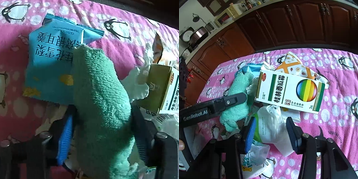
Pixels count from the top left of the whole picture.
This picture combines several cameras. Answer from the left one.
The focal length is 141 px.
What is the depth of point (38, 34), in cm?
14.4
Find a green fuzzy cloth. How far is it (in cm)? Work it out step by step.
Location: (102, 100)
Edge pixels: (79, 118), (131, 113)
Span in the image = √((131 - 79)² + (118 - 113)²) = 52 px
Actual span ≈ 4.0 cm
Distance = focal length · actual span / span in the image = 141 · 4.0 / 52 = 10.8 cm
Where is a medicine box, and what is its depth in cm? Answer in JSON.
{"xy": [173, 90], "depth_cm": 14.0}
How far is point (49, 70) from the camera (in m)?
0.14
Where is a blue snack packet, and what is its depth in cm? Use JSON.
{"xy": [50, 63], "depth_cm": 14.5}
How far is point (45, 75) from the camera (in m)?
0.14
